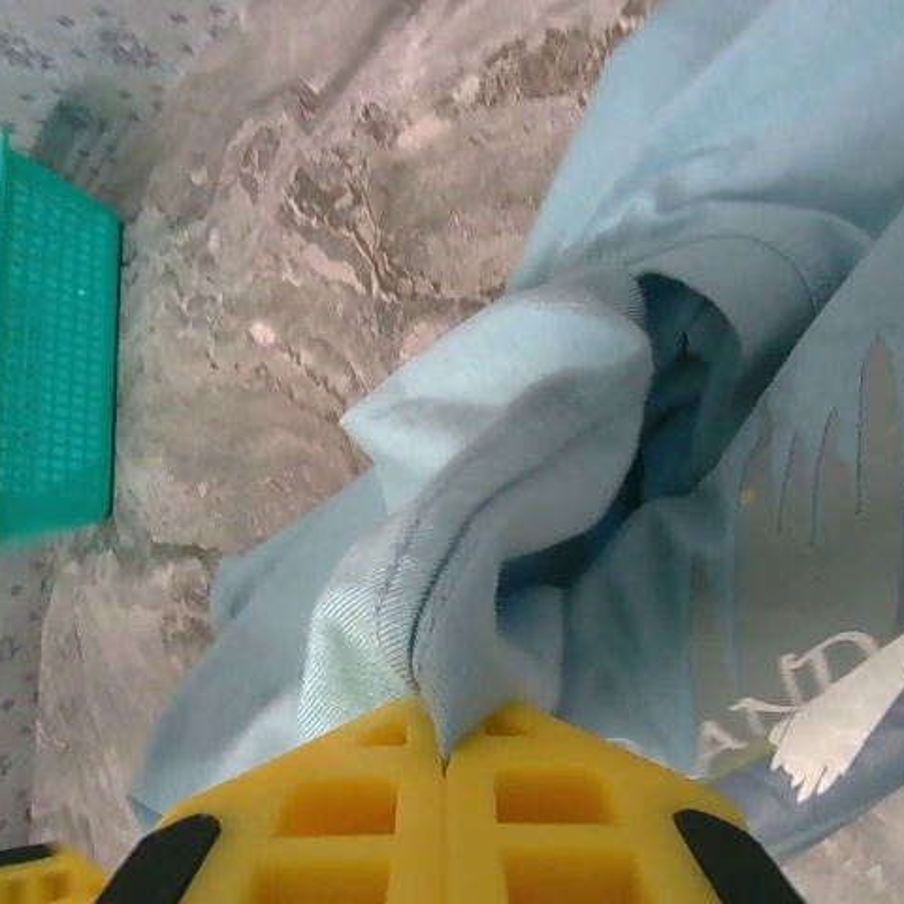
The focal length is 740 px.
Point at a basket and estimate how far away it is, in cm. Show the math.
Position in the image: (21, 400)
Edge pixels: (12, 544), (39, 166)
Apparent size = sqrt((39 - 12)^2 + (544 - 166)^2) = 379 px
Actual size ≈ 30.3 cm
Depth = focal length * actual size / apparent size = 740 * 30.3 / 379 = 59.2 cm
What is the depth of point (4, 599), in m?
0.757
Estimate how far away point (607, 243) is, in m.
0.189
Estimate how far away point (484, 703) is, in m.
0.084
